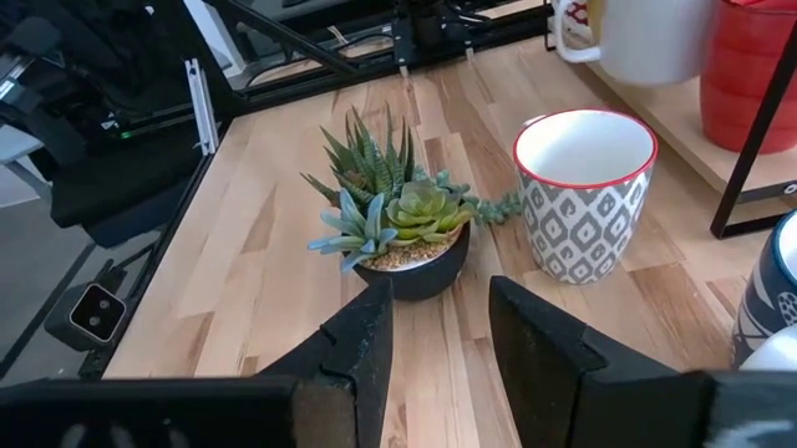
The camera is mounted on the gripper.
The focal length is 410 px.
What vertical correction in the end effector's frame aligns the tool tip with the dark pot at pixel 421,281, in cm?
Down 8.5 centimetres.
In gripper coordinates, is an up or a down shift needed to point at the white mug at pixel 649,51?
Up.
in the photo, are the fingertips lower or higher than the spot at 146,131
Lower.
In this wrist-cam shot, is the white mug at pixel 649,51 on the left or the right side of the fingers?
Right.
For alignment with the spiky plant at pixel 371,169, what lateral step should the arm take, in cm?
Left 3.6 centimetres.
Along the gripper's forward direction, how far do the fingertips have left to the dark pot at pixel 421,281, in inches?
Approximately 6.4 inches.
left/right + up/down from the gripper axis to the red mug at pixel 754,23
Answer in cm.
Right 19.6 centimetres, then up 8.4 centimetres.
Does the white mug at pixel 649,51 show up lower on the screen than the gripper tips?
No.
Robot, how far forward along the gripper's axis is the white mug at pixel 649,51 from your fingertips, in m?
Approximately 0.239 metres.
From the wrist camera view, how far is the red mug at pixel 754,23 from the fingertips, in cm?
Approximately 27.2 centimetres.
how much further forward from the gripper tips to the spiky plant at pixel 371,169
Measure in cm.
Approximately 19.9 centimetres.
